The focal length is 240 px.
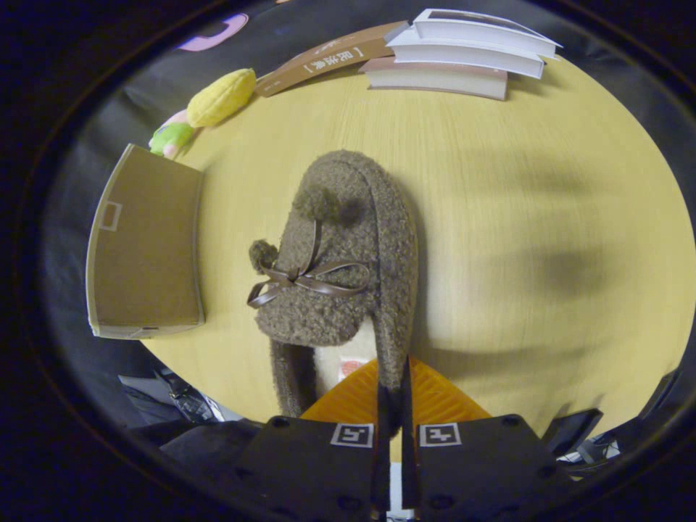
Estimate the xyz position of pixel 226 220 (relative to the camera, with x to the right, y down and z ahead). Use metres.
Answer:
(-0.160, -0.060, 0.276)

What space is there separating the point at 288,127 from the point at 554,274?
0.357 meters

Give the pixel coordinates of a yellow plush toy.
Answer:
(222, 96)

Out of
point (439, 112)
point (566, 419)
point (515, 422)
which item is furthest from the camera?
point (439, 112)

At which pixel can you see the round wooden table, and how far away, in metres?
[510,217], 0.152 metres

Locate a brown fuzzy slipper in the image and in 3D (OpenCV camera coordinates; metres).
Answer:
(343, 254), at (-0.003, -0.004, 0.121)

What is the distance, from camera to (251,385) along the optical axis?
225 millimetres

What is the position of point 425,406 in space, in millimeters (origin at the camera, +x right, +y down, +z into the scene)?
(29, 72, 80)

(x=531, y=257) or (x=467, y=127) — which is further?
(x=467, y=127)

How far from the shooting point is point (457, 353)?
15.2cm

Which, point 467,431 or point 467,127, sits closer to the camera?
point 467,431

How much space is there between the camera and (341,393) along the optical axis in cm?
9.9

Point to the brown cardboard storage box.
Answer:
[143, 243]

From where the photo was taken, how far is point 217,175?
31.6cm

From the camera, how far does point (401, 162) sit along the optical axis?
0.197 meters

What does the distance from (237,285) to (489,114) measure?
1.125 feet

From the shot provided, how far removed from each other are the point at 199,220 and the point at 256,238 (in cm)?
15.5

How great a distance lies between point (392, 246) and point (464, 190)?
0.341 ft

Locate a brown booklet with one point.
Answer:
[325,61]

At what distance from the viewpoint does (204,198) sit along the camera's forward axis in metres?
0.317

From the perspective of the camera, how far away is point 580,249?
12.3 cm

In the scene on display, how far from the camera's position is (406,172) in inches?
7.60
